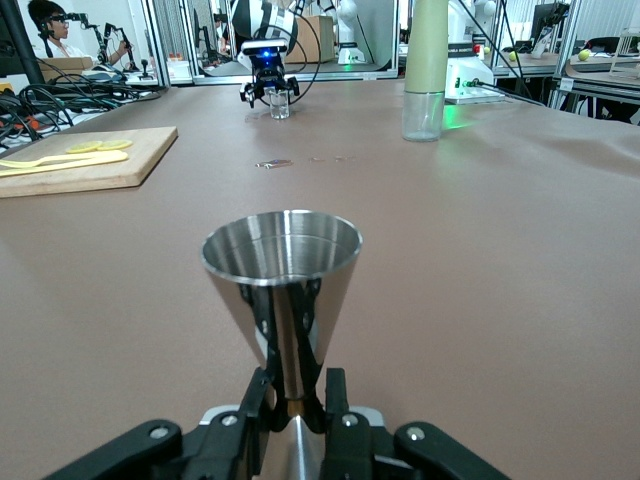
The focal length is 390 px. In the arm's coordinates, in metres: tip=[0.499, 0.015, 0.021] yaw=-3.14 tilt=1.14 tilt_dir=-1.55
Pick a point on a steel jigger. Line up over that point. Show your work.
Steel jigger: pixel (284, 270)
Spot straight below the gripper: (298, 390)
Gap right in the image ≈ 0.001 m
Gap up in the image ≈ -0.002 m
Image right, in the arm's axes = (cos(yaw), sin(yaw)) = (cos(-3.14), sin(-3.14)) = (-1.000, -0.002)
Image up, in the arm's axes = (-sin(yaw), cos(yaw)) = (0.002, -1.000)
Move = gap right × image right + gap up × image up = 0.001 × (-1.000, -0.002) + (-0.002) × (0.002, -1.000) = (-0.001, 0.002) m
Goal = tip + move = (0.499, 0.015) + (-0.001, 0.002) = (0.498, 0.017) m
Length of the move = √((-0.001)² + 0.002²) = 0.002 m
Already lined up (within 0.02 m)? 0.002 < 0.02, so yes
